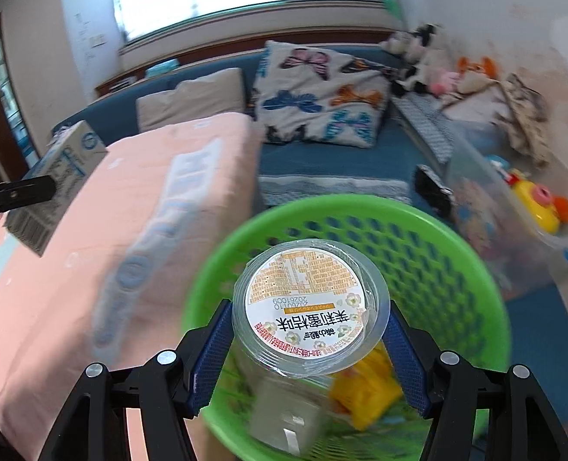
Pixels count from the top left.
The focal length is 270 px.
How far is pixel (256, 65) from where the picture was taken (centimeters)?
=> 107.2 cm
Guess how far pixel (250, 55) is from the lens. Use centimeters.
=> 107.3 cm
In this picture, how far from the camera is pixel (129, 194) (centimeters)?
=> 38.7 cm
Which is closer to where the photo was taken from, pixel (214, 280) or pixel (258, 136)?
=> Pixel (214, 280)
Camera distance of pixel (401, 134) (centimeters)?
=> 103.0 cm
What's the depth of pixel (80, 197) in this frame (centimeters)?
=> 42.3 cm
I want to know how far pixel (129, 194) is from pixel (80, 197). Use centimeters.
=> 16.5 cm
